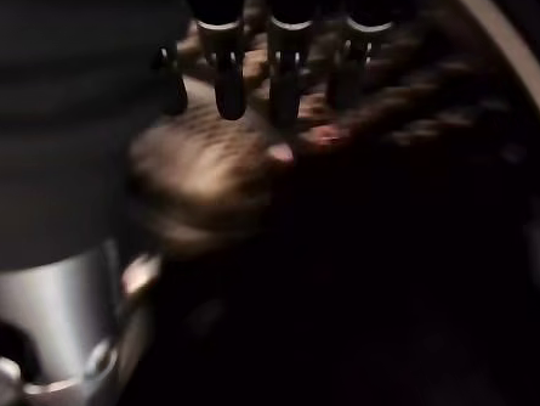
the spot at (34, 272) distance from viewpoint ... 0.07 meters
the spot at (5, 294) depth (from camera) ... 0.07 meters
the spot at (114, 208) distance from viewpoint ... 0.07 meters
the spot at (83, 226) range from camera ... 0.07 meters
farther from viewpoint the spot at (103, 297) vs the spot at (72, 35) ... The spot at (103, 297)
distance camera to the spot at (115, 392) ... 0.09 meters
